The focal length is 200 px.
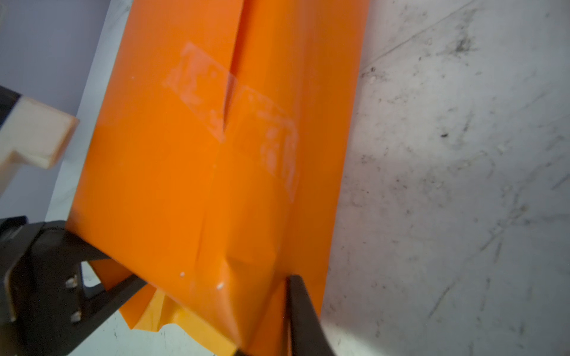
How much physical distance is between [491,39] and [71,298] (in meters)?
0.267

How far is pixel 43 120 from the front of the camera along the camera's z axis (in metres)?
0.104

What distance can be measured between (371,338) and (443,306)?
0.124ft

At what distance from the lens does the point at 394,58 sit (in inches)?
4.88

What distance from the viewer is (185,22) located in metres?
0.092

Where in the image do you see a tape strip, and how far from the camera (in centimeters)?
(234,102), 7.3 centimeters

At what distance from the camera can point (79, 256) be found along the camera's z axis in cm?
11.7

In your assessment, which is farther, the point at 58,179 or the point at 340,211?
the point at 58,179

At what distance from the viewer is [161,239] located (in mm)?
80

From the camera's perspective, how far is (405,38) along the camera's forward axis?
123mm

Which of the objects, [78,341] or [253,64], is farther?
[78,341]

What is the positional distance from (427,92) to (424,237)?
7.4 centimetres

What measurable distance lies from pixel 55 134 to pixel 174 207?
0.295 ft

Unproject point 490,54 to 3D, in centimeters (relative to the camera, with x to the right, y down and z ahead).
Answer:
(10.6, -5.6, 10.2)

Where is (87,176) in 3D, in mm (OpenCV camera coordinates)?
(-109, 2, 113)

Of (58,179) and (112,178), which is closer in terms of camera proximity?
(112,178)

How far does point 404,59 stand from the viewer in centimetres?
12.1

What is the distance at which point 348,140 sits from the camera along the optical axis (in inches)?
5.03
